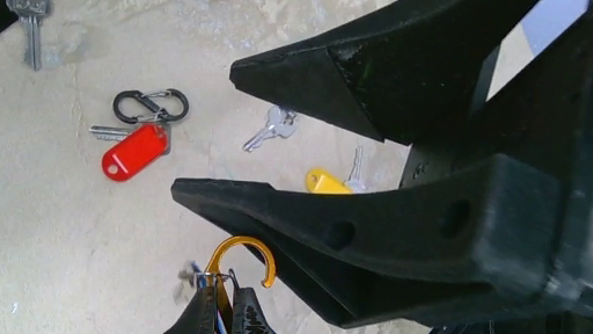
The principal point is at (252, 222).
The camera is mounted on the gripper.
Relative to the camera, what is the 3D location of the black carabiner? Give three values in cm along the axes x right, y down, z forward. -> (-6.2, -7.2, 30.2)
